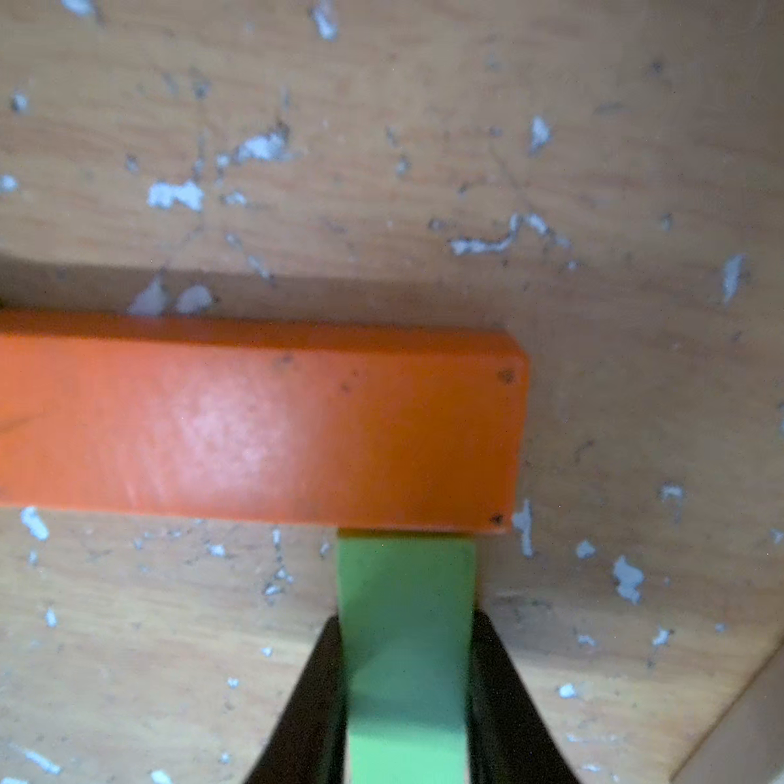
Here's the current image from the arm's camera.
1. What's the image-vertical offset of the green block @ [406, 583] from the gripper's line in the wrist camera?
Up 0.9 inches.
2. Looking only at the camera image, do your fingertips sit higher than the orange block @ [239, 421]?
No.
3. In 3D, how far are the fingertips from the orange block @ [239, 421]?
2.3 inches.
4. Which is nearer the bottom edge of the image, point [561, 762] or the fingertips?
Point [561, 762].
